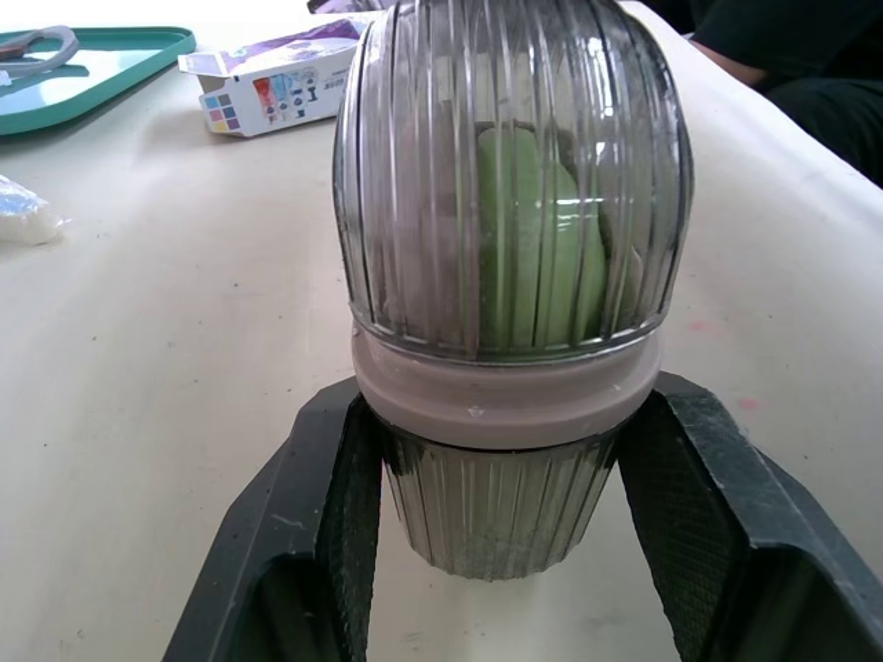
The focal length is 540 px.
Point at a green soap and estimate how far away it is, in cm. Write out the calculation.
Position in the image: (529, 258)
Opposite edges: (482, 239), (600, 237)
Apparent size = sqrt((600 - 482)**2 + (239 - 237)**2) = 118 px
Actual size ~ 1.3 cm
Depth = focal length * actual size / apparent size = 540 * 1.3 / 118 = 5.9 cm
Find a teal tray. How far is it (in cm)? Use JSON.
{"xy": [105, 79], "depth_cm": 36.3}
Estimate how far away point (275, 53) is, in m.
0.31
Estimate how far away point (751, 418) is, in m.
0.15
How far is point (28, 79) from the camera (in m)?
0.39
